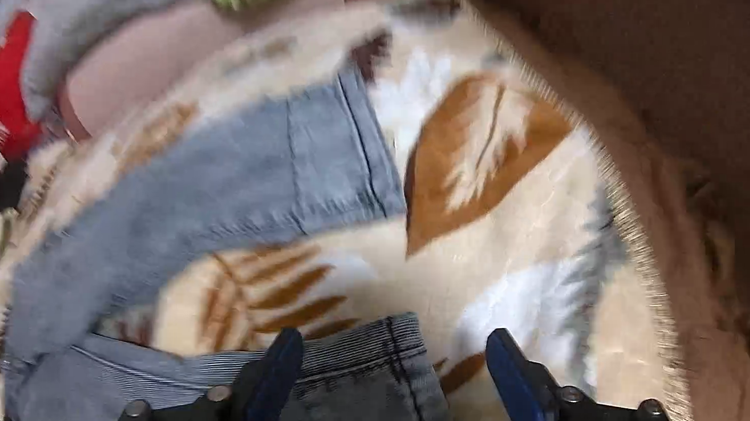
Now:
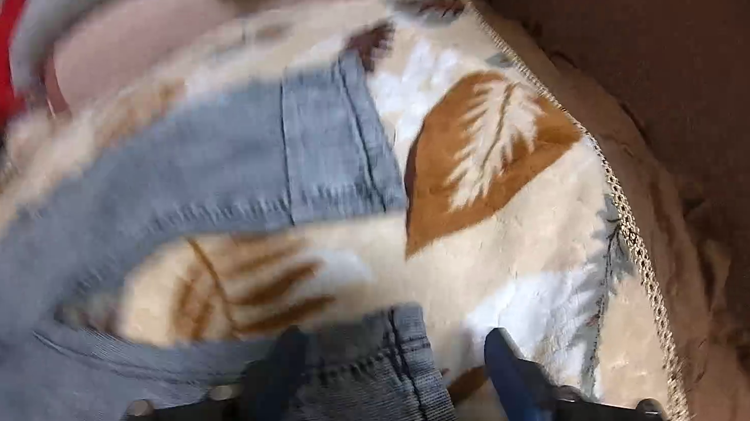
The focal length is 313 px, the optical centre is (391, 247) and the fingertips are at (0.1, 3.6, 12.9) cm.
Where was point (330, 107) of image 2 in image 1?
[334, 121]
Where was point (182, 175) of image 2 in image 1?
[202, 194]
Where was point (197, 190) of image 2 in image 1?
[216, 208]
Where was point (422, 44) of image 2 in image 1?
[419, 49]
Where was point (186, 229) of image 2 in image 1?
[209, 244]
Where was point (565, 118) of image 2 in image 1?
[556, 112]
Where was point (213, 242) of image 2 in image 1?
[233, 253]
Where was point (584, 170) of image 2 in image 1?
[574, 164]
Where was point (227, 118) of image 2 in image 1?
[239, 137]
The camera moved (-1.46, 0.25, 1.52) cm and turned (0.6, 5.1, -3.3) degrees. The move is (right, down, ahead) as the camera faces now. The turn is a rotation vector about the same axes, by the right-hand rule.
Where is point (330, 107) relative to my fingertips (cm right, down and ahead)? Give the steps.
Match in image 1: (334, 121)
Lens distortion: too large to triangulate
Depth by eye ~ 20.8 cm
Right of the camera ~ -4.4 cm
Down from the camera ~ -10.2 cm
From the fingertips = (right, down, depth) - fingertips = (-4.4, -10.2, 20.8) - (0.1, 3.6, 12.9) = (-4.5, -13.8, 7.9) cm
Would closing now pinch that exact spot? no
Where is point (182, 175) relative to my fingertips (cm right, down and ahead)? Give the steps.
Match in image 1: (202, 194)
Lens distortion: too large to triangulate
Depth by eye ~ 15.8 cm
Right of the camera ~ -13.0 cm
Down from the camera ~ -4.5 cm
From the fingertips = (right, down, depth) - fingertips = (-13.0, -4.5, 15.8) - (0.1, 3.6, 12.9) = (-13.1, -8.1, 2.9) cm
Would closing now pinch that exact spot? no
